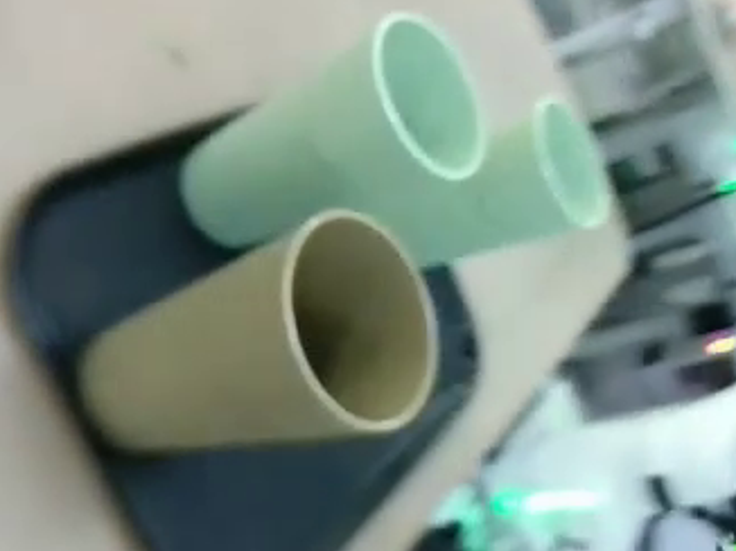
Input: How much farther from the camera is the spot at (527,520) than the spot at (393,136)?
Output: 0.529 meters
Input: what depth is the spot at (355,308) at
Output: 0.362 meters
Input: The spot at (701,5) or the spot at (71,285), which one's closer?
Output: the spot at (71,285)
Input: i need the depth for the spot at (389,263)
Output: 0.349 meters
Input: How far off is the spot at (371,89) from whoever took this picture?
Output: 0.366 meters
Input: Straight-line distance, the spot at (371,89) to the spot at (71,285)?
Output: 0.174 meters
